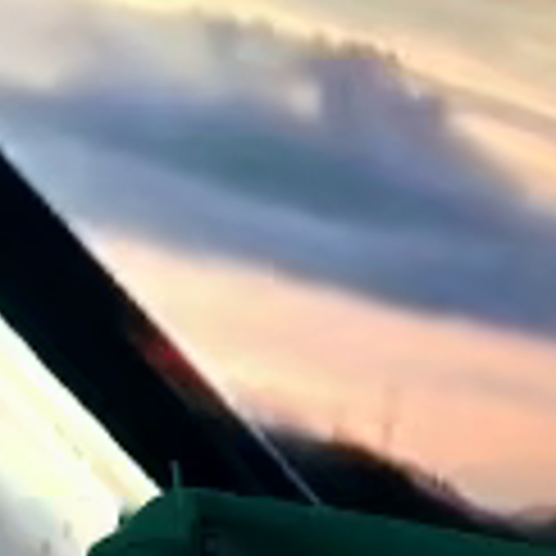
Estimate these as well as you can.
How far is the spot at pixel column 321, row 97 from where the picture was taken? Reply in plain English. Looking through the camera, the spot at pixel column 321, row 97 is about 348 mm away.
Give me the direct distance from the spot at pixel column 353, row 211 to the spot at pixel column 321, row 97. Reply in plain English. A string stretched from the spot at pixel column 353, row 211 to the spot at pixel column 321, row 97 would measure 37 mm.
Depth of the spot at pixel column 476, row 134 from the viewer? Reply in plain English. The camera is separated from the spot at pixel column 476, row 134 by 363 mm.
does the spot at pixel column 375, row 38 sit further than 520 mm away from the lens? no
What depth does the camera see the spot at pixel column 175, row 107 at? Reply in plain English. From the look of it, the spot at pixel column 175, row 107 is 333 mm from the camera.
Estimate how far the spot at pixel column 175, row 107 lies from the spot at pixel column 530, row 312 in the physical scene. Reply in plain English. The distance of the spot at pixel column 530, row 312 from the spot at pixel column 175, row 107 is about 131 mm.
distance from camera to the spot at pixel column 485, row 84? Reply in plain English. Along the camera's viewing axis, the spot at pixel column 485, row 84 is 367 mm out.
